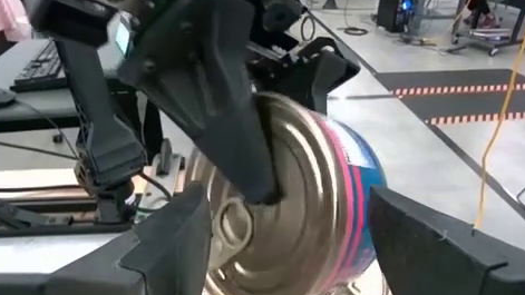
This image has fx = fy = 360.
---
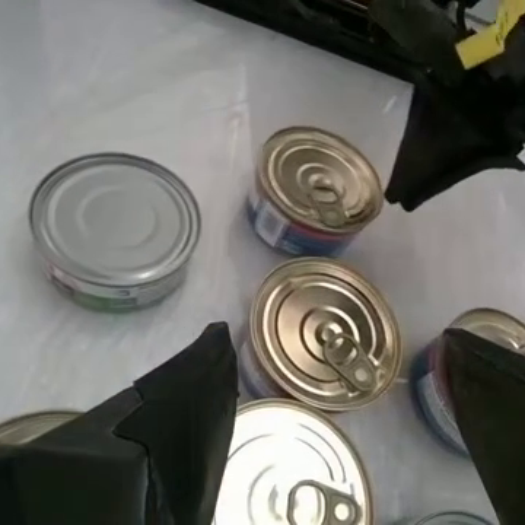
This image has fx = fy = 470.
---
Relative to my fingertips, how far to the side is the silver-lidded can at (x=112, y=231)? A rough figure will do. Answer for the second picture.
left 11 centimetres
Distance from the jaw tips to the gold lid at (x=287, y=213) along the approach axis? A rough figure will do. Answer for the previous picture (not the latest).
~2 centimetres
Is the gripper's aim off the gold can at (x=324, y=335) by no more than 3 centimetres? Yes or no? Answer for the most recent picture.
no
